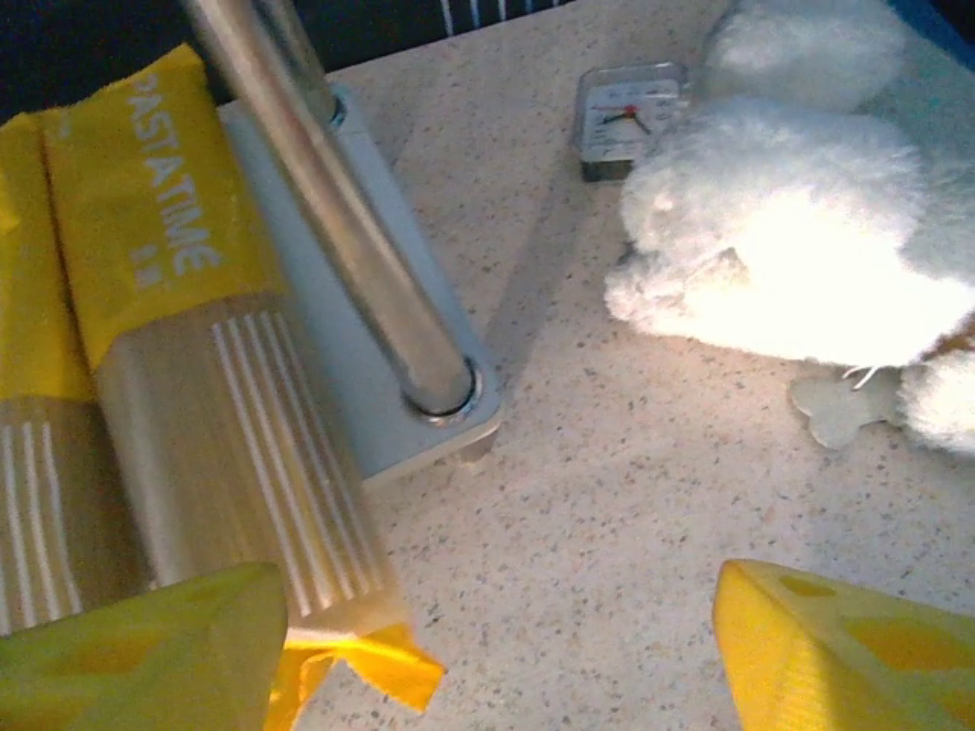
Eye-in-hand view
Query: From the white plush toy seen at (x=808, y=259) to the yellow boxes seen at (x=185, y=335): what is the 3D move in camera-relative left/right, up/down and forward/back? Give it in inches.
Result: left by 8.7 in, down by 1.0 in and forward by 0.1 in
Query: Determine whether the small clock seen at (x=623, y=107) must be displaced right or left in the image frame to align with the gripper.
Result: left
Query: As seen in the picture, which way should the gripper move horizontally to make room between itself and the shelf post seen at (x=328, y=213)?
Result: right
Query: in terms of distance from the camera, is the yellow boxes seen at (x=185, y=335) farther or closer than the shelf post seen at (x=328, y=213)?
Result: farther
Query: In the camera frame, which vertical direction should the end effector take to avoid the small clock seen at (x=623, y=107): down or up?
Result: down
Query: in the picture, is the shelf post seen at (x=328, y=213) down or up relative to the yellow boxes seen at (x=185, y=335)?
Result: up
Query: When the shelf post seen at (x=328, y=213) is moved over to the small clock seen at (x=623, y=107), does it end up farther from the camera or closer to it?
Result: farther
